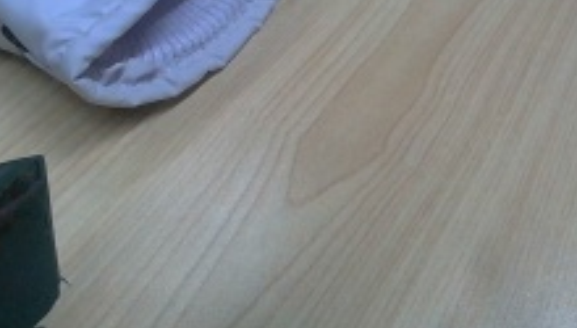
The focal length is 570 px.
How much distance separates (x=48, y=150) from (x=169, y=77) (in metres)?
0.041

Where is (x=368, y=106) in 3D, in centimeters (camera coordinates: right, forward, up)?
(2.5, 17.8, 1.8)

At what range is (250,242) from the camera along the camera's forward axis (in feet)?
0.467

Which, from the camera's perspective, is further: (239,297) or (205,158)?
(205,158)

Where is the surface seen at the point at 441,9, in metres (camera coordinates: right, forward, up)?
(0.058, 0.216, 0.059)

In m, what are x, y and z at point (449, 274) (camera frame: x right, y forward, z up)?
(0.039, 0.139, -0.027)

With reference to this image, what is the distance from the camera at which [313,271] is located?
0.138 meters

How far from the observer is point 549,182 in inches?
6.31

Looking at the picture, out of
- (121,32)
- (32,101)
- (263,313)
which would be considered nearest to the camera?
(263,313)

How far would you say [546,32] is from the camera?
0.684ft

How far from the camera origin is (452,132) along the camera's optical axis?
0.172 m

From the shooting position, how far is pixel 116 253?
0.138 meters

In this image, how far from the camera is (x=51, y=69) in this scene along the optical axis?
153mm

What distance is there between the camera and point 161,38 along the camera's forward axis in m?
0.175

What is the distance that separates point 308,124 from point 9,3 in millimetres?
93

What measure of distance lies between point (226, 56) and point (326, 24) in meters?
0.041

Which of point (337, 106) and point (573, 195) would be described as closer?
point (573, 195)

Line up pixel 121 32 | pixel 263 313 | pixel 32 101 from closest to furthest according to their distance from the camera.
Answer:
pixel 263 313
pixel 121 32
pixel 32 101

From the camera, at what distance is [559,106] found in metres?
0.182

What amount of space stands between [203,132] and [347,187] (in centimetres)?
4.6

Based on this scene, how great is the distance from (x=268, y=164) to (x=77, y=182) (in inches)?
2.07

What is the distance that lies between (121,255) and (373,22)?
12.6cm
